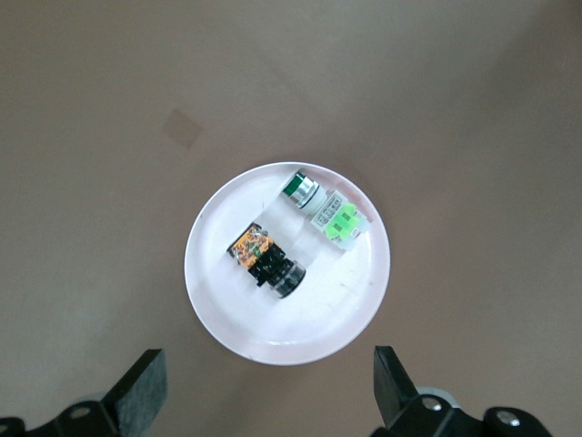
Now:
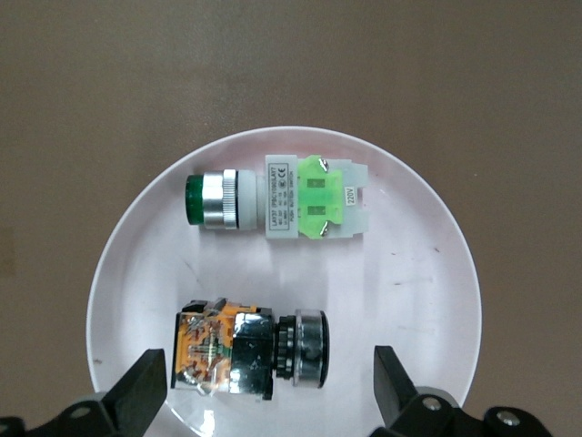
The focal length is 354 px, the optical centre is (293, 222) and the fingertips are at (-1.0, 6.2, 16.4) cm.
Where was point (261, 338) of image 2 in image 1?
[276, 259]
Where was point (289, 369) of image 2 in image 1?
[275, 281]
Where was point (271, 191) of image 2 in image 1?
[327, 206]
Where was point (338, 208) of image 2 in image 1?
[346, 233]
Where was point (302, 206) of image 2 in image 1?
[333, 221]
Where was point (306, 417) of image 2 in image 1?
[258, 309]
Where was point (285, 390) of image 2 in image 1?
[263, 289]
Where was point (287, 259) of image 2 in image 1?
[305, 236]
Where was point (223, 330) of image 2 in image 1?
[264, 244]
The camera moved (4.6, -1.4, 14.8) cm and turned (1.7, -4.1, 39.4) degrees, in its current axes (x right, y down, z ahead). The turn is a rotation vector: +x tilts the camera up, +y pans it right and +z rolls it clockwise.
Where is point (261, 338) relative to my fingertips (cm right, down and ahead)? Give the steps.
Match in image 1: (276, 259)
Lens distortion: small
With the camera's turn undone = (276, 259) rotated by (-1.7, 4.1, -39.4) degrees = (330, 263)
Parallax in y = 263 - 338 = -75 px
Pixels from centre = 263 - 222 = 41 px
Depth = (focal length * move down - pixels from centre * move ahead) / parallax = (354 * (-1.4) - 41 * 14.8) / (-75) = (-495.6 - 606.8) / (-75) = -1102.4 / (-75) = 14.7 cm
Right of the camera = (x - centre x) * depth / focal length = (261 - 293) * 14.7 / 354 = -1.3 cm
Down from the camera = (y - centre y) * depth / focal length = (338 - 222) * 14.7 / 354 = 4.8 cm
From the fingertips = (right, down, depth) - fingertips = (-1.3, 4.8, 14.7) - (-1.0, 6.2, 16.4) = (-0.3, -1.4, -1.7) cm
Between the fingers? maybe
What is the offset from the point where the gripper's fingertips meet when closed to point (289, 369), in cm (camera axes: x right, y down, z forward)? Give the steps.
Match in image 1: (275, 281)
Lens distortion: small
With the camera's turn undone = (275, 281) rotated by (-1.7, 4.1, -39.4) degrees = (344, 281)
Parallax in y = 281 - 369 = -88 px
Pixels from centre = 281 - 222 = 59 px
Depth = (focal length * move down - pixels from centre * move ahead) / parallax = (354 * (-1.4) - 59 * 14.8) / (-88) = (-495.6 - 873.2) / (-88) = -1368.8 / (-88) = 15.6 cm
Right of the camera = (x - centre x) * depth / focal length = (289 - 293) * 15.6 / 354 = -0.2 cm
Down from the camera = (y - centre y) * depth / focal length = (369 - 222) * 15.6 / 354 = 6.5 cm
From the fingertips = (right, down, depth) - fingertips = (-0.2, 6.5, 15.6) - (-1.0, 6.2, 16.4) = (0.8, 0.3, -0.8) cm
Between the fingers? yes
